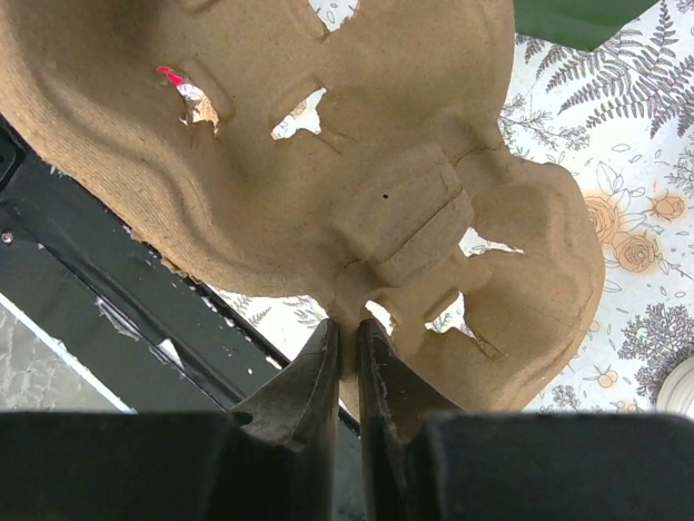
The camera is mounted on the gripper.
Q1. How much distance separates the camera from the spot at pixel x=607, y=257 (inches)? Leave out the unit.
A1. 13.9

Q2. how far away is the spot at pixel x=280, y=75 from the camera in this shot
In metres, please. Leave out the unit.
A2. 0.132

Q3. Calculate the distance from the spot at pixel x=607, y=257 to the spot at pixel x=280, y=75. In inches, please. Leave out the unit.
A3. 12.2

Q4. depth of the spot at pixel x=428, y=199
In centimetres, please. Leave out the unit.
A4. 13.0

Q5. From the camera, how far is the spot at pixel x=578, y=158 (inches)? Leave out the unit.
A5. 13.7

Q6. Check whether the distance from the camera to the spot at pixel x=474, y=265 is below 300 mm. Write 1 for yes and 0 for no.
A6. 1

